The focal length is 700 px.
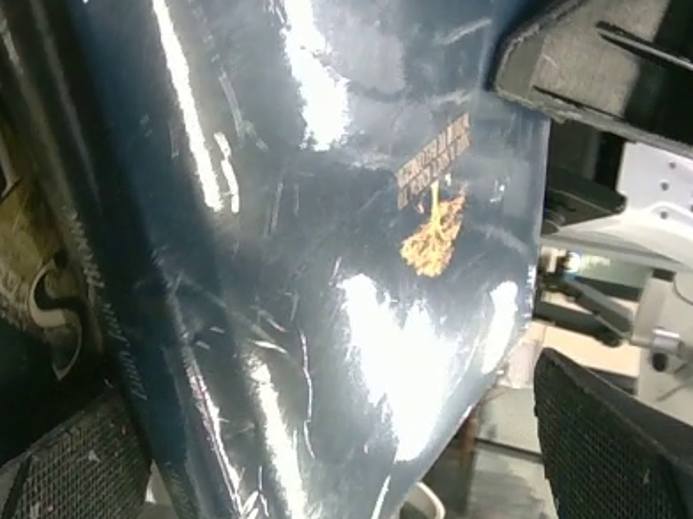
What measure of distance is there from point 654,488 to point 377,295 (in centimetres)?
8.0

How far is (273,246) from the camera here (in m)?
0.120

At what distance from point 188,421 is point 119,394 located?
16mm

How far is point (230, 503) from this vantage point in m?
0.131

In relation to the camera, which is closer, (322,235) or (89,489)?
(89,489)

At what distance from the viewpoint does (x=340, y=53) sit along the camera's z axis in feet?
0.409

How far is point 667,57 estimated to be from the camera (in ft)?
0.652

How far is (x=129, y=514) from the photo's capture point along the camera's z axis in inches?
5.01

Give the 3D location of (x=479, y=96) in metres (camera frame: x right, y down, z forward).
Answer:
(0.034, -0.041, 0.177)

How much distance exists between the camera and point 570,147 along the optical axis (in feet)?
1.361

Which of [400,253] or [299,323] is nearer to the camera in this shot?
[299,323]

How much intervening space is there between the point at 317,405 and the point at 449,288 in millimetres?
60

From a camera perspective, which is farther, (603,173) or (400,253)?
(603,173)

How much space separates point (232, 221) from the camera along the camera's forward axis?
10.8 cm

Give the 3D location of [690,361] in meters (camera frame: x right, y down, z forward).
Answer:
(0.491, 0.145, 0.977)

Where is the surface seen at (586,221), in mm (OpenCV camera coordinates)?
(152, -24, 439)

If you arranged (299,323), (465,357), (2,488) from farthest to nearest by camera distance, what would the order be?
(465,357), (299,323), (2,488)

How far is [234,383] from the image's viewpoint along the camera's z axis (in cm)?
11.9

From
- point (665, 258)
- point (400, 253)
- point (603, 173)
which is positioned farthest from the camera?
point (665, 258)

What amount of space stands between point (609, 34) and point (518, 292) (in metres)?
0.089

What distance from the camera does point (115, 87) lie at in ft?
0.279

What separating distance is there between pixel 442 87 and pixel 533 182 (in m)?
0.074

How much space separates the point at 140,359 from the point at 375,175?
2.46 inches
